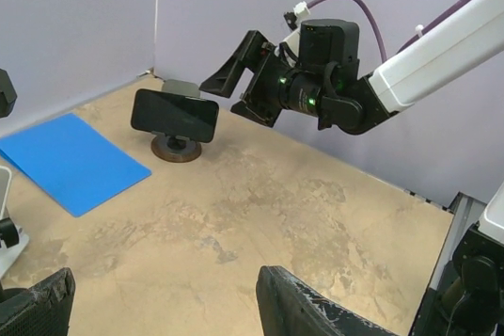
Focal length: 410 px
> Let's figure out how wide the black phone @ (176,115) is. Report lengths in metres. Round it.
About 0.07m.
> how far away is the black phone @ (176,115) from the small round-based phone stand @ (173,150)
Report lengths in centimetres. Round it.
Around 7cm, point to point.
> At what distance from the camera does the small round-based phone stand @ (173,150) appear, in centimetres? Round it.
The camera is 73cm from the small round-based phone stand @ (173,150).
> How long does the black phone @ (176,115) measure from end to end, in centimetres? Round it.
14cm or so.
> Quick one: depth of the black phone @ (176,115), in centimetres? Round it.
I'd estimate 68cm.
